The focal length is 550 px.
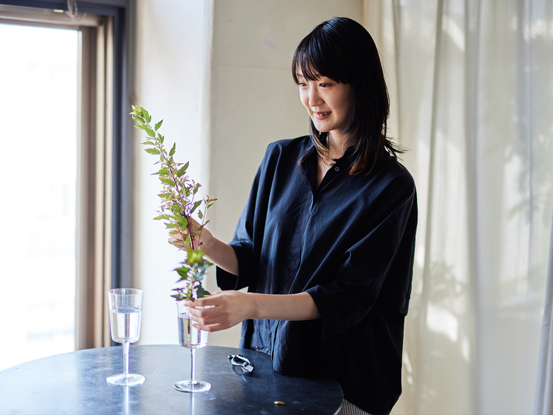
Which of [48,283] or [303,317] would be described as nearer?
[303,317]

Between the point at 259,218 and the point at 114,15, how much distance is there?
1.30 m

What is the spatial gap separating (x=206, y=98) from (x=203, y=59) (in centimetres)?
13

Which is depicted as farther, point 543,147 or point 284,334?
point 543,147

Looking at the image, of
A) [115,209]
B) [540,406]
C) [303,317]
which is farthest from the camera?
[115,209]

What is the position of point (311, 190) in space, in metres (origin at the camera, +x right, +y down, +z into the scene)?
(0.09, -0.04, 1.39)

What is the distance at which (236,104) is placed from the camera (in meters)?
1.89

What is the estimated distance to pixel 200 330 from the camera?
3.40ft

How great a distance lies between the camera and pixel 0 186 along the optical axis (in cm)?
229

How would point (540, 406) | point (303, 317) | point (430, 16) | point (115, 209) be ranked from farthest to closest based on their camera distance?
point (115, 209) → point (430, 16) → point (540, 406) → point (303, 317)

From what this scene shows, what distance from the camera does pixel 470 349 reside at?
5.63 feet

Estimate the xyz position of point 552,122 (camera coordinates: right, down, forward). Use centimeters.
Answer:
(73, -23, 145)

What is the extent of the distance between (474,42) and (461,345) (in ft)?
3.11

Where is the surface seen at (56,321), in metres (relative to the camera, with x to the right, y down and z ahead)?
(-0.99, 0.51, 2.46)

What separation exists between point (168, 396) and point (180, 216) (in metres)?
0.35

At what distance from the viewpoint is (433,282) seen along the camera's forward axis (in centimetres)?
185

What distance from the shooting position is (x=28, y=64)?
2.30m

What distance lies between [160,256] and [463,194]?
112 cm

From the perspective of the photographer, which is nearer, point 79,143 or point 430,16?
point 430,16

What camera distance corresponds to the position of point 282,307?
1.14 meters

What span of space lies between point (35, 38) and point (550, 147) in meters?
2.00

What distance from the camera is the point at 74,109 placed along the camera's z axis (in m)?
2.40

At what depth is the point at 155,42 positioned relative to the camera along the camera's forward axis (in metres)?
2.14
